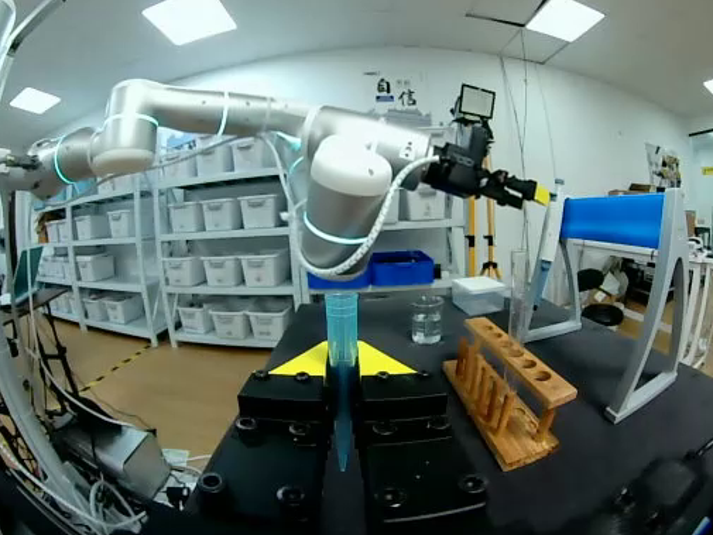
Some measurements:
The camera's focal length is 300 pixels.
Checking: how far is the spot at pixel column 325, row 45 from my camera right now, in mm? 2180
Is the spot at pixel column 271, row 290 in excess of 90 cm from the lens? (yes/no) yes
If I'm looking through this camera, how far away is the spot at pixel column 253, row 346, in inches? 89.8
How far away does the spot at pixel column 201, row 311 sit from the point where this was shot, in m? 2.123
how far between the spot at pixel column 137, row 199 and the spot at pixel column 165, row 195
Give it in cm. 40.5
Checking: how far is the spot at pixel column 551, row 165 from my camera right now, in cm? 239.0
